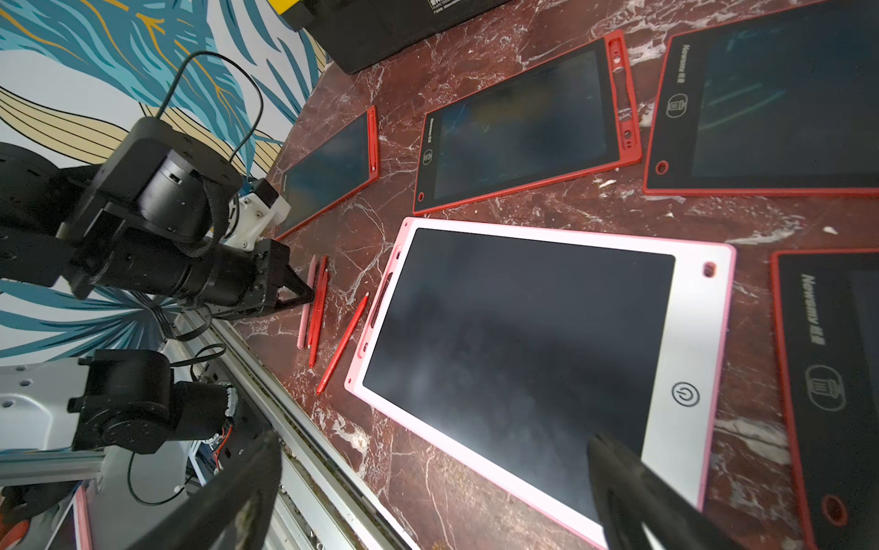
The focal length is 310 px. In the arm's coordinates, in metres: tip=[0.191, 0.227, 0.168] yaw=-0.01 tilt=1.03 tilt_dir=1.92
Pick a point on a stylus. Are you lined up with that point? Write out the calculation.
Stylus: at (361, 308)
Spot straight below the gripper: (545, 444)
Error right in the picture ≈ -0.183 m
Error up in the picture ≈ 0.125 m
Picture right, in the arm's axes = (cos(yaw), sin(yaw)) = (cos(-0.01), sin(-0.01)) = (1.000, -0.010)
Picture up, in the arm's axes = (-sin(yaw), cos(yaw)) = (0.010, 1.000)
Move = error right × picture right + error up × picture up = -0.183 × (1.000, -0.010) + 0.125 × (0.010, 1.000) = (-0.182, 0.127) m
New position = tip + move = (0.191, 0.227) + (-0.182, 0.127) = (0.009, 0.354) m
Distance to move = √((-0.182)² + 0.127²) = 0.222 m
Lined up (within 0.02 m)? 0.222 ≥ 0.02, so no
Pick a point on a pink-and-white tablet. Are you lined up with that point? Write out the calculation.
Pink-and-white tablet: at (535, 338)
Spot straight below the gripper: (545, 444)
Error right in the picture ≈ 0.004 m
Error up in the picture ≈ 0.067 m
Picture right, in the arm's axes = (cos(yaw), sin(yaw)) = (cos(-0.01), sin(-0.01)) = (1.000, -0.010)
Picture up, in the arm's axes = (-sin(yaw), cos(yaw)) = (0.010, 1.000)
Move = error right × picture right + error up × picture up = 0.004 × (1.000, -0.010) + 0.067 × (0.010, 1.000) = (0.005, 0.067) m
New position = tip + move = (0.191, 0.227) + (0.005, 0.067) = (0.196, 0.294) m
Distance to move = √(0.005² + 0.067²) = 0.067 m
Lined up (within 0.02 m)? 0.067 ≥ 0.02, so no
